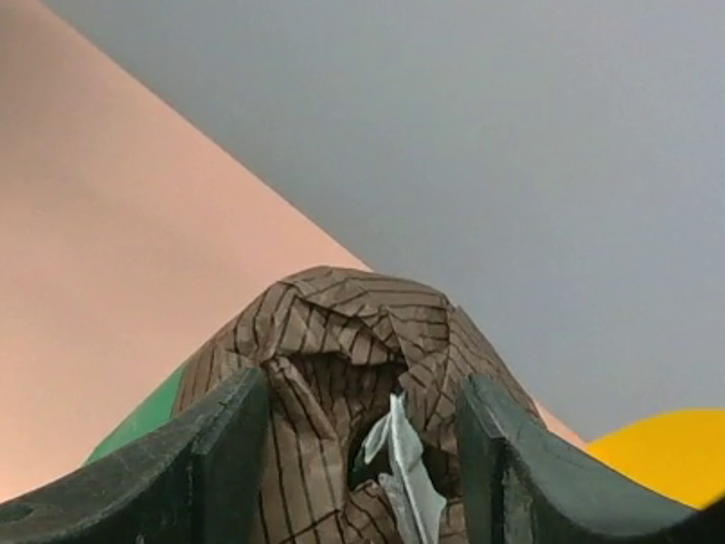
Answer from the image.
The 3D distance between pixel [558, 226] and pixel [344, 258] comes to 190 mm.
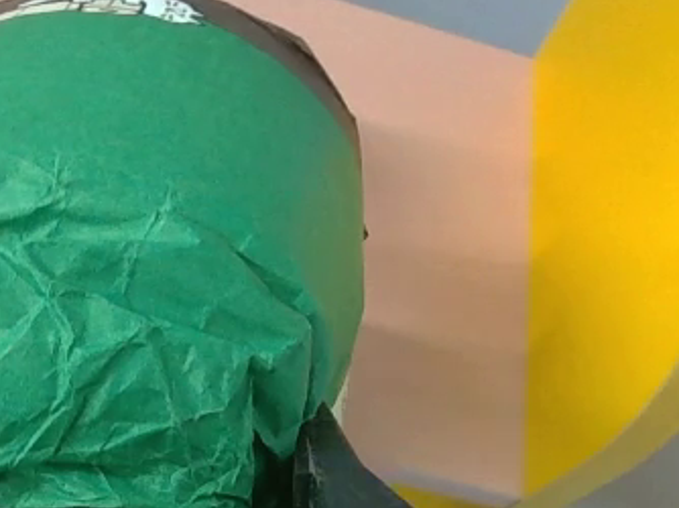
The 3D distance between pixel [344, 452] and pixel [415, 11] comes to 445 mm.
